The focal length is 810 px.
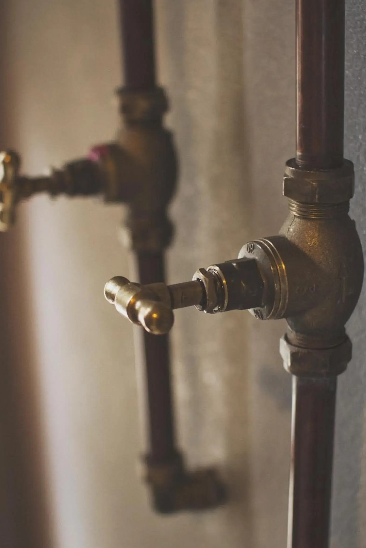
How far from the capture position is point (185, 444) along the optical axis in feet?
3.13

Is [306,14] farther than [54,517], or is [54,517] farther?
[54,517]

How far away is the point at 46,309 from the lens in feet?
4.29

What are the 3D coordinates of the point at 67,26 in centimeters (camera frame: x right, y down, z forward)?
(-15, -32, 104)

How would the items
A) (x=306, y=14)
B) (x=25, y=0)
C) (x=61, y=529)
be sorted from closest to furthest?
(x=306, y=14)
(x=25, y=0)
(x=61, y=529)

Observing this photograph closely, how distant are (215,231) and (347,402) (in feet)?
0.80

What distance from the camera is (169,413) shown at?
880 mm

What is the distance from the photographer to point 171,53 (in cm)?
83

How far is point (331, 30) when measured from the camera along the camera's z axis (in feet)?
1.60

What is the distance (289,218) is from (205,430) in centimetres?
43

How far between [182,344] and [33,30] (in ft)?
1.71

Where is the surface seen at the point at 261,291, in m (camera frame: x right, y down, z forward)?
(0.05, 0.01, 0.51)

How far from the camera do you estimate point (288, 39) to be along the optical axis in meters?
0.63

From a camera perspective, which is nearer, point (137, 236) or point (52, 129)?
point (137, 236)

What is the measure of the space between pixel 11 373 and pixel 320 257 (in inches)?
41.6

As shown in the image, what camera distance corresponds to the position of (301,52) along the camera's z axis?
0.49m

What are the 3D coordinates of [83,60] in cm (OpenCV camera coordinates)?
(-13, -27, 102)

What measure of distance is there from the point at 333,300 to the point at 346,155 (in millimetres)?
120

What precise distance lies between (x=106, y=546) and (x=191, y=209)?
63 centimetres

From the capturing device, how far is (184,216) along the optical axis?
0.85 meters

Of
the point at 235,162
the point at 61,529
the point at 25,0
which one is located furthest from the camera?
the point at 61,529

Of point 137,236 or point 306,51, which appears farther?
point 137,236

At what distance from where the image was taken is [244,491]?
85 cm
